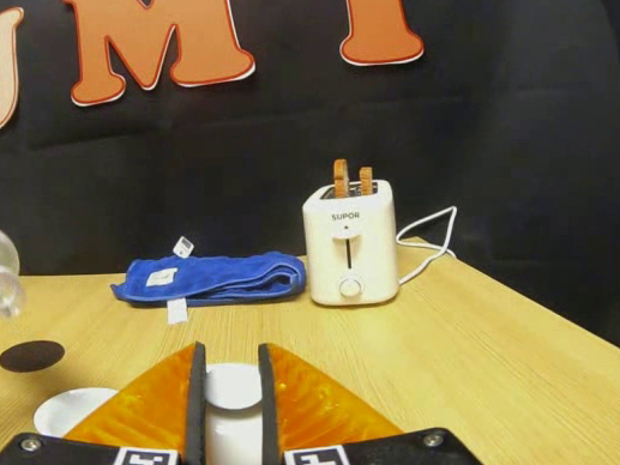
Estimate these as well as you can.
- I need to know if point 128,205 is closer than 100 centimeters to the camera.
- Yes
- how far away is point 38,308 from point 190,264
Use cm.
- Around 27.7 centimeters
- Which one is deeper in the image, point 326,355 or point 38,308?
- Point 38,308
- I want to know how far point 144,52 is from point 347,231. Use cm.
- Around 48.9 centimeters
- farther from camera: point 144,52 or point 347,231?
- Point 144,52
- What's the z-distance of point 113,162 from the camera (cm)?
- Around 61.2 centimeters
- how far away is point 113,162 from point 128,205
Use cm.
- Around 9.5 centimeters
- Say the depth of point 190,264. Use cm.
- Around 62.4 centimeters
